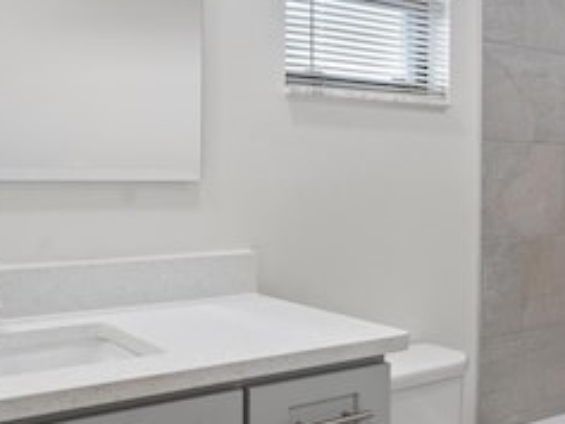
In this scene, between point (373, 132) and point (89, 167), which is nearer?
point (89, 167)

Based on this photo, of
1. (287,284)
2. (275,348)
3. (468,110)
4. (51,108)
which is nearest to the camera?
(275,348)

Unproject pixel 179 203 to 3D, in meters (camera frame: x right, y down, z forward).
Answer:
(-0.24, -0.02, 1.79)

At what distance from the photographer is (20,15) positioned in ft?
5.18

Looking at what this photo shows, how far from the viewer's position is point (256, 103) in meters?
1.90

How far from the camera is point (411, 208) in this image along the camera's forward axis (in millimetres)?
2200

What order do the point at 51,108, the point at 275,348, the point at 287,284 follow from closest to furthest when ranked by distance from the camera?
1. the point at 275,348
2. the point at 51,108
3. the point at 287,284

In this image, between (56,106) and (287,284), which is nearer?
(56,106)

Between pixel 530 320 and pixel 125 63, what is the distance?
159 centimetres

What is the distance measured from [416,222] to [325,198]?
0.34 metres

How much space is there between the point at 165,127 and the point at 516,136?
1.23 m

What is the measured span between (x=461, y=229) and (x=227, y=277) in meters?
0.86

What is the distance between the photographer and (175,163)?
1766mm

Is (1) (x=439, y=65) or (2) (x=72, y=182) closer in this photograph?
(2) (x=72, y=182)

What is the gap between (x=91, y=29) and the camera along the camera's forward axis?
1665 millimetres

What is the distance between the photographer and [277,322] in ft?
4.87

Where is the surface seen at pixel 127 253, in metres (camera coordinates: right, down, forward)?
(-0.35, 0.09, 1.73)

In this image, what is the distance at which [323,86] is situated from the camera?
6.60ft

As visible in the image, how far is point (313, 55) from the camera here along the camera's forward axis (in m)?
2.00

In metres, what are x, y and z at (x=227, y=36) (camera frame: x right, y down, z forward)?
(-0.13, -0.43, 1.85)

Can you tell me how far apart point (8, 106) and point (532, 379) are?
1861 mm

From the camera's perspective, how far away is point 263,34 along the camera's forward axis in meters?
1.90

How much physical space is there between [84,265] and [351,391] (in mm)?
655
